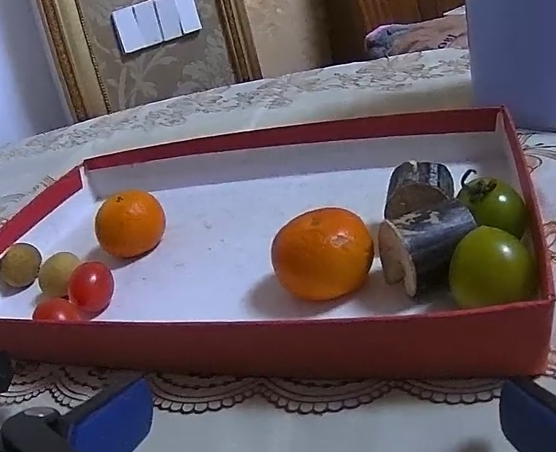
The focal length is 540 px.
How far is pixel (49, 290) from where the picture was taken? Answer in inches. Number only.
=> 11.3
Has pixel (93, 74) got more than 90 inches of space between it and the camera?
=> No.
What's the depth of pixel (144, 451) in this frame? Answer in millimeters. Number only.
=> 185
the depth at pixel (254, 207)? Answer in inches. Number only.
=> 13.2
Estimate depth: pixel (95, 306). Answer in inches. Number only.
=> 10.5
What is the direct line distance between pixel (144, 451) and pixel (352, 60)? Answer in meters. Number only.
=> 1.149
